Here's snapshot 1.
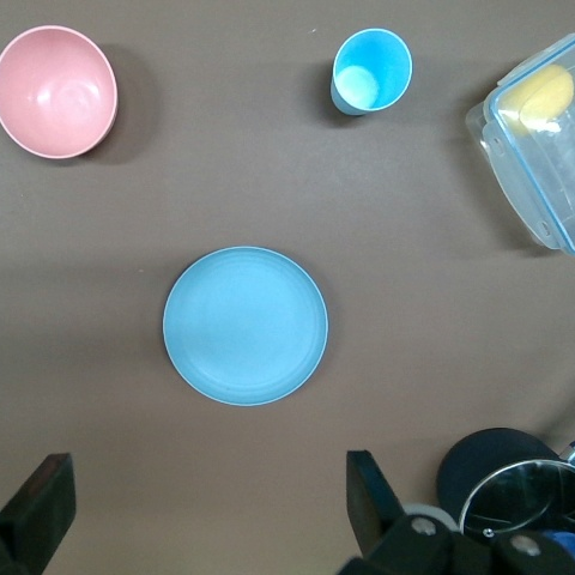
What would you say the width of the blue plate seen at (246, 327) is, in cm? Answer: about 20.4 centimeters
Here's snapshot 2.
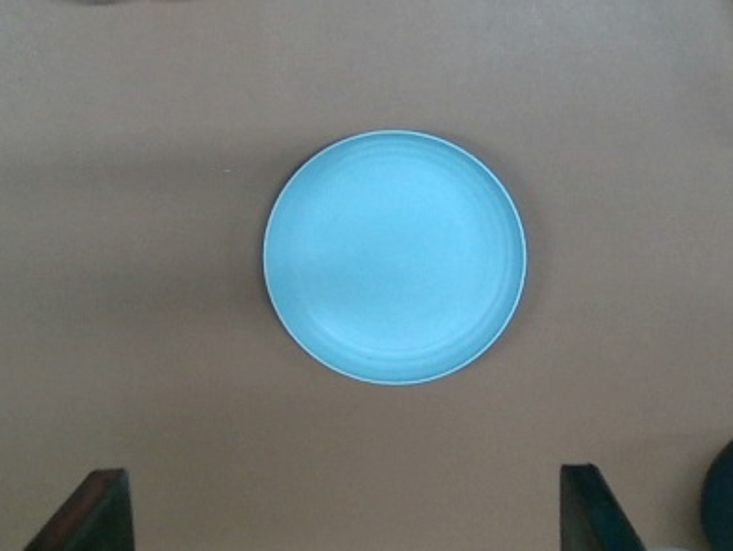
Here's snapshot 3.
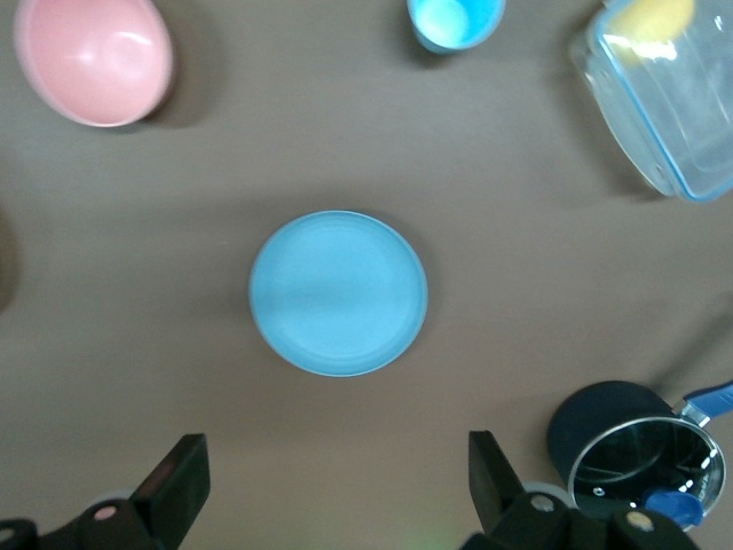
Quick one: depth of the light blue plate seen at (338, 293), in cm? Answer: about 52.0 centimeters
